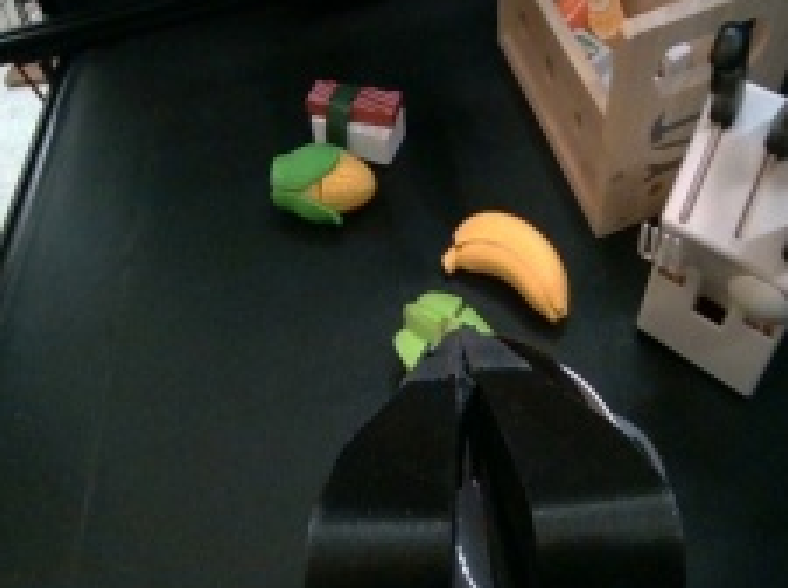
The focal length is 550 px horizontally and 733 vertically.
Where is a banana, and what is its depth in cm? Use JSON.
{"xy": [516, 264], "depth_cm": 36.2}
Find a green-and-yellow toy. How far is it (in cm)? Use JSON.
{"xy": [323, 180], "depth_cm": 39.8}
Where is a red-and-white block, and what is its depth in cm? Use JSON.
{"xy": [351, 117], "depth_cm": 43.5}
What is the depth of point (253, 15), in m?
0.591
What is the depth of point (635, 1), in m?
0.458
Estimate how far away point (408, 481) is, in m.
0.081
